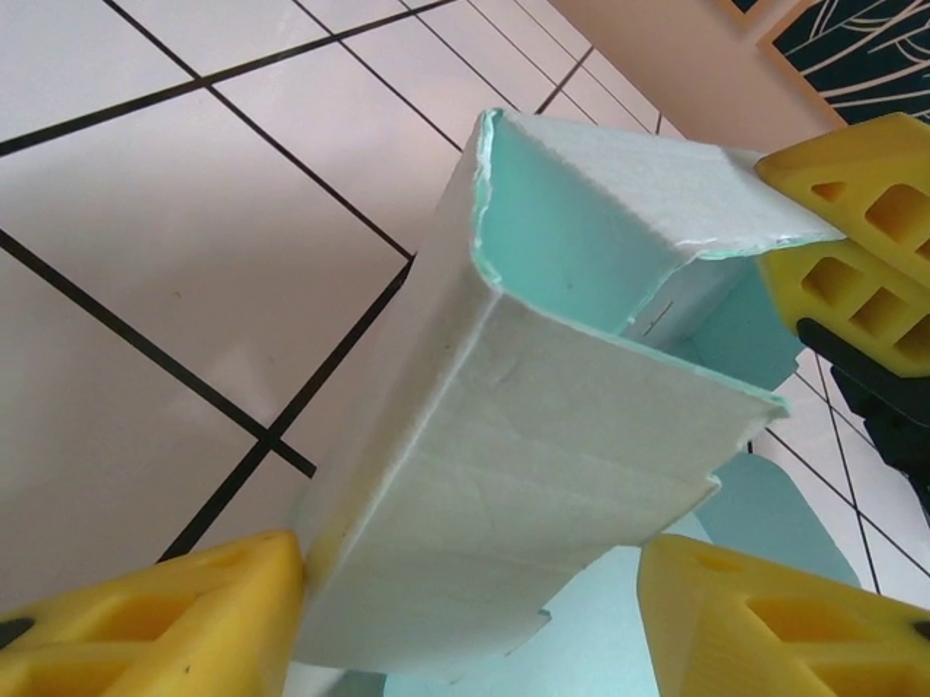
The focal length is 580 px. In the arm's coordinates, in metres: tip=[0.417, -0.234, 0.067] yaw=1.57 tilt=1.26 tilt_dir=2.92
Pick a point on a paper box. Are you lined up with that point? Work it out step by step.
Paper box: pixel (541, 424)
Where the gripper would land if lowered vertically: (470, 560)
Gap right in the image ≈ -0.015 m (measured in the arm's xy plane; from this camera angle, the point appears right of the landing spot)
Gap up in the image ≈ 0.001 m
Image right, in the arm's axes = (cos(yaw), sin(yaw)) = (cos(1.57), sin(1.57)) = (0.001, 1.000)
Image up, in the arm's axes = (-sin(yaw), cos(yaw)) = (-1.000, 0.001)
Move = gap right * image right + gap up * image up = -0.015 * (0.001, 1.000) + 0.001 * (-1.000, 0.001) = (-0.001, -0.015) m
Target = tip + move = (0.417, -0.234) + (-0.001, -0.015) = (0.416, -0.249) m
Length of the move = sqrt((-0.001)^2 + (-0.015)^2) = 0.015 m
Lined up (within 0.02 m)? 0.015 < 0.02, so yes
